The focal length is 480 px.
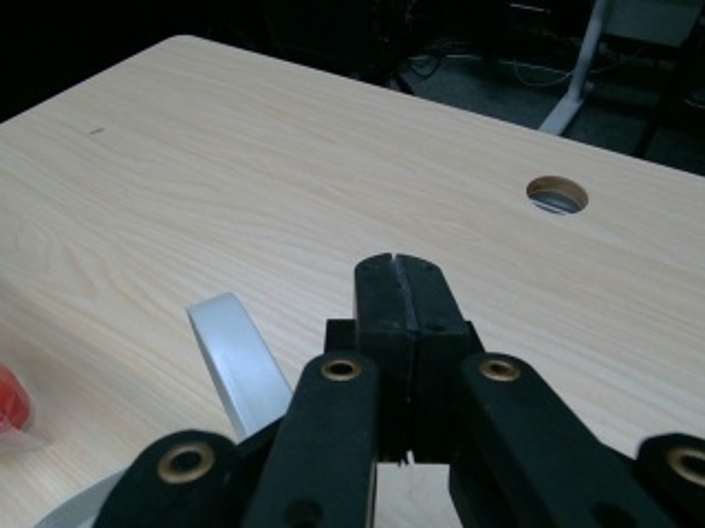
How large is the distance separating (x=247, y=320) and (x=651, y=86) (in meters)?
1.936

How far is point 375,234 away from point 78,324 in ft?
0.736

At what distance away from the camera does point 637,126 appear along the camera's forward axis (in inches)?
58.21

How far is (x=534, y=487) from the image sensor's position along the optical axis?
0.165 feet

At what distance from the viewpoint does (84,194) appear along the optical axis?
16.76 inches

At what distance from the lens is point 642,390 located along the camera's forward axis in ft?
0.927

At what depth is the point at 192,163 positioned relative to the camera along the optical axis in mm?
449

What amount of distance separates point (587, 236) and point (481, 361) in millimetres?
335

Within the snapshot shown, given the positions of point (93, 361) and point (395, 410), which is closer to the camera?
point (395, 410)

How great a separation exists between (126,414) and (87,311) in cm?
9.4

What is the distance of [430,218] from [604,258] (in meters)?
0.132

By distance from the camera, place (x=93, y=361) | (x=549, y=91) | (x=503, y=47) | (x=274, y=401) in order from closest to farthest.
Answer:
(x=274, y=401) < (x=93, y=361) < (x=549, y=91) < (x=503, y=47)

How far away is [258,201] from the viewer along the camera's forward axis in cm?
41.0

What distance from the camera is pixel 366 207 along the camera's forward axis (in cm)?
39.9

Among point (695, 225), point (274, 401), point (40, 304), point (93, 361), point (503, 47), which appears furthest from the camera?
point (503, 47)

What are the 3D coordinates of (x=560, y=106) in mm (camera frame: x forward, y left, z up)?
(1524, -665, 503)

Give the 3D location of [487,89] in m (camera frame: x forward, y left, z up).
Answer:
(1.674, -0.474, 0.614)

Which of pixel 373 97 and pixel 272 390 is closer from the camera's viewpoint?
pixel 272 390

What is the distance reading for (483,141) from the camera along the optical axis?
17.83 inches

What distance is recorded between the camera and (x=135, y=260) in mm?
369

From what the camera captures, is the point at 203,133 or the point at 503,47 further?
the point at 503,47

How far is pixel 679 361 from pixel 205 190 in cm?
37.7

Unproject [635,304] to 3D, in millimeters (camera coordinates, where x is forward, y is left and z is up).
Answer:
(323, -192, -28)
